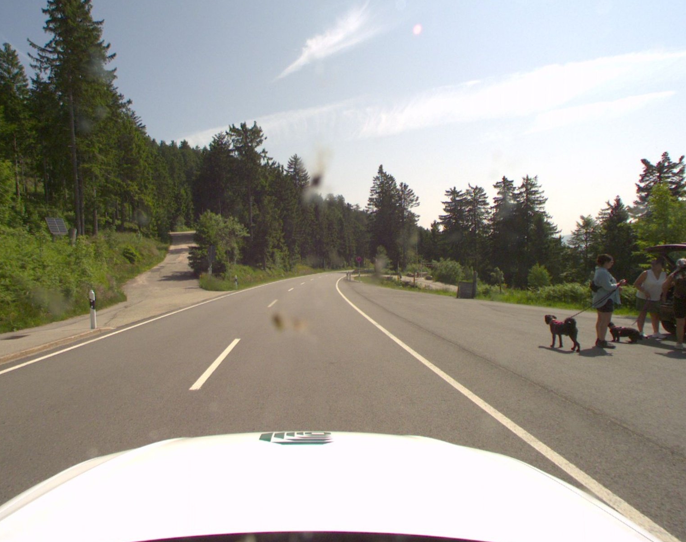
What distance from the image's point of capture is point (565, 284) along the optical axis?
3368 inches

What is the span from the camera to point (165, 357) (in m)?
7.48

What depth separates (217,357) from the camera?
741 centimetres

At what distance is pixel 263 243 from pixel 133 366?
51384 millimetres

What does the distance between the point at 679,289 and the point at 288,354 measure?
723cm

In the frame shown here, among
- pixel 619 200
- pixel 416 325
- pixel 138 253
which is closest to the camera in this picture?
pixel 416 325

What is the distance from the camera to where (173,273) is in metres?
38.8

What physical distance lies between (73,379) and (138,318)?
8.29m

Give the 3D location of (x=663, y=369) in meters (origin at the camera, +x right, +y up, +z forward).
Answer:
(4.56, -1.41, 7.03)

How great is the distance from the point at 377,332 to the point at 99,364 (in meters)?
5.92

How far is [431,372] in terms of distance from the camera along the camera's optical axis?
6.53 m

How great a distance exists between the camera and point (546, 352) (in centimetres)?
812

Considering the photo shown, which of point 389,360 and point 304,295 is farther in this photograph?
point 304,295

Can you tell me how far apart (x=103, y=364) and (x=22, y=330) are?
6949 mm

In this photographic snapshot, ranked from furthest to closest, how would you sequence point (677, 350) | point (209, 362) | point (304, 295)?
point (304, 295) > point (677, 350) > point (209, 362)

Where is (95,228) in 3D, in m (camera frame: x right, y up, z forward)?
(-29.64, 5.00, 48.66)

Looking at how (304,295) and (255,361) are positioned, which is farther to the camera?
(304,295)

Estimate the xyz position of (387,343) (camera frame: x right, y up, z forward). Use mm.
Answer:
(806, -1425, 8984)

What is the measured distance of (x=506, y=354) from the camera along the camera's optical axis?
790 cm

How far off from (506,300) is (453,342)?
15.3 meters

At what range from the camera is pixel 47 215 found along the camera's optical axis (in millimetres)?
52136

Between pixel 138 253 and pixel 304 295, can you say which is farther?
pixel 138 253

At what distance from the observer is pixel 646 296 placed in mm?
10499
